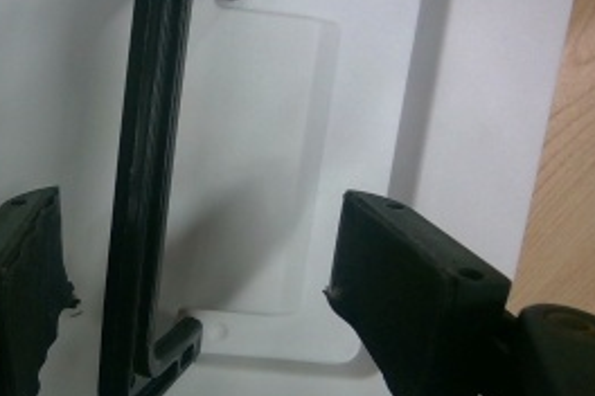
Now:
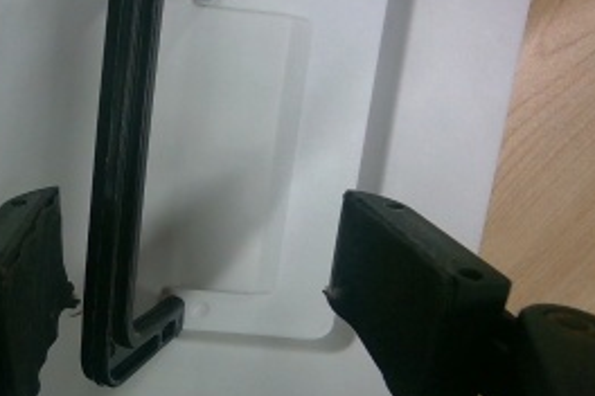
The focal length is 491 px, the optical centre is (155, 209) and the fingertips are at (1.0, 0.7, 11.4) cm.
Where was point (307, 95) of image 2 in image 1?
[335, 102]
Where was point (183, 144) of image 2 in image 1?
[204, 153]
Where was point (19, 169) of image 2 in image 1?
[24, 177]
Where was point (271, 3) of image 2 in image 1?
[298, 5]
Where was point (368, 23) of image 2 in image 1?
[400, 28]
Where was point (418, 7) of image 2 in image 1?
[453, 11]
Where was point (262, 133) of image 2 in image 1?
[287, 143]
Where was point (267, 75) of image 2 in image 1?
[292, 81]
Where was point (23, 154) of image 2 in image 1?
[30, 161]
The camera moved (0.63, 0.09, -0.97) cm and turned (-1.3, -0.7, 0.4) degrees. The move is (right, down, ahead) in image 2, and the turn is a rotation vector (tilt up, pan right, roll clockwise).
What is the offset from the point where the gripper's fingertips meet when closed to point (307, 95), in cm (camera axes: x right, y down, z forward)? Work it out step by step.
Same point in image 1: (335, 102)
Lens distortion: small
Corrected for the turn = (335, 102) rotated by (1.3, 0.7, -0.4) degrees = (342, 88)
Disparity in x = 342 - 307 = 35 px
Pixels from centre = 342 - 155 = 187 px
Depth = (focal length * move right - pixels from centre * move ahead) / disparity = (491 * 0.63 - 187 * (-0.97)) / 35 = (309.33 - (-181.39)) / 35 = 490.72 / 35 = 14.0 cm
Right of the camera = (x - centre x) * depth / focal length = (307 - 155) * 14.0 / 491 = 4.3 cm
Down from the camera = (y - centre y) * depth / focal length = (95 - 209) * 14.0 / 491 = -3.3 cm
From the fingertips = (right, down, depth) - fingertips = (4.3, -3.3, 14.0) - (1.0, 0.7, 11.4) = (3.3, -4.0, 2.6) cm
Would closing now pinch that exact spot? no
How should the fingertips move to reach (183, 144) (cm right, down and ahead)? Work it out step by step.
Same point in image 1: (204, 153)
Lens distortion: small
Corrected for the turn = (204, 153) rotated by (1.3, 0.7, -0.4) degrees = (210, 141)
Disparity in x = 210 - 183 = 27 px
Pixels from centre = 210 - 155 = 55 px
Depth = (focal length * move right - pixels from centre * move ahead) / disparity = (491 * 0.63 - 55 * (-0.97)) / 27 = (309.33 - (-53.35)) / 27 = 362.68 / 27 = 13.4 cm
Right of the camera = (x - centre x) * depth / focal length = (183 - 155) * 13.4 / 491 = 0.8 cm
Down from the camera = (y - centre y) * depth / focal length = (144 - 209) * 13.4 / 491 = -1.8 cm
From the fingertips = (right, down, depth) - fingertips = (0.8, -1.8, 13.4) - (1.0, 0.7, 11.4) = (-0.2, -2.5, 2.0) cm
Would closing now pinch that exact spot? no
